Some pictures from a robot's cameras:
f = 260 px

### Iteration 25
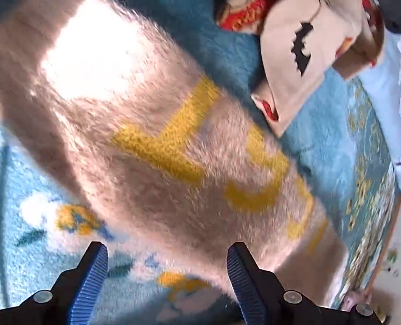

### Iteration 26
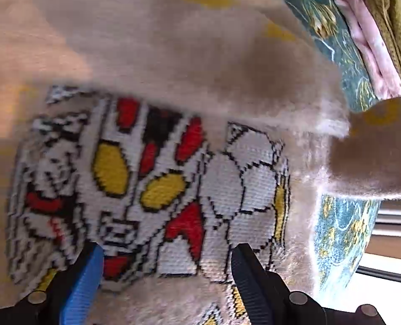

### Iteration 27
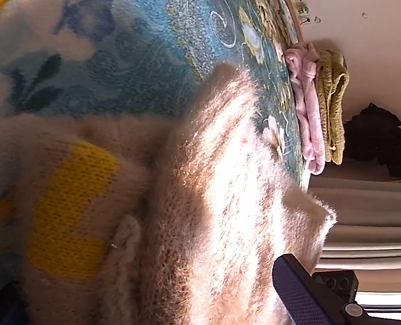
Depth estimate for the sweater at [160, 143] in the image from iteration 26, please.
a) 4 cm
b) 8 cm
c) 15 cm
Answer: c
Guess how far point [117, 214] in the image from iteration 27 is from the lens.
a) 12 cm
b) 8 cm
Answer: b
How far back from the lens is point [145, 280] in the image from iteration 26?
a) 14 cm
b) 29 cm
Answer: a
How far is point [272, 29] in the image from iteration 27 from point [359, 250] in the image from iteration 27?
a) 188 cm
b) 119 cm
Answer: b
